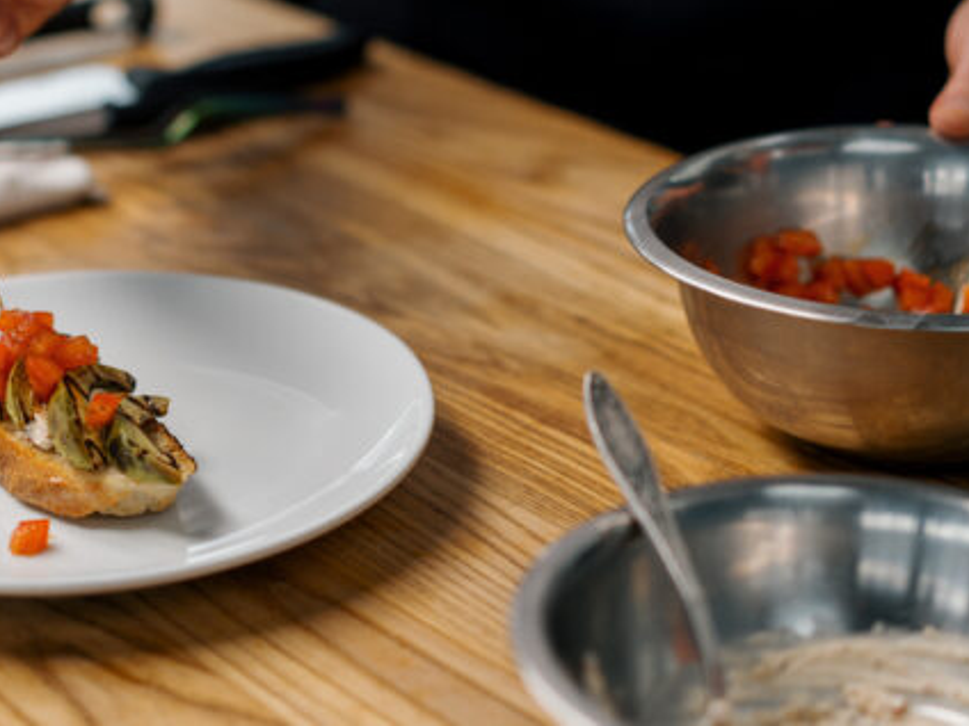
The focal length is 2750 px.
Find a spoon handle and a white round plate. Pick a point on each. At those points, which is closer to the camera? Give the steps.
Spoon handle: pixel (652, 514), depth ≈ 88.5 cm
White round plate: pixel (181, 341), depth ≈ 110.2 cm
Comparison: 88.5 < 110.2
Closer to the camera: spoon handle
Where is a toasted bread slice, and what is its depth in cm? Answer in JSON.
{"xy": [55, 471], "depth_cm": 96.9}
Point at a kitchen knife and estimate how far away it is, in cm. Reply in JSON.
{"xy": [74, 103], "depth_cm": 137.5}
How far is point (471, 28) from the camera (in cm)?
165.8
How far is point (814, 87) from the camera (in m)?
1.56
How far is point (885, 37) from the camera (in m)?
1.54
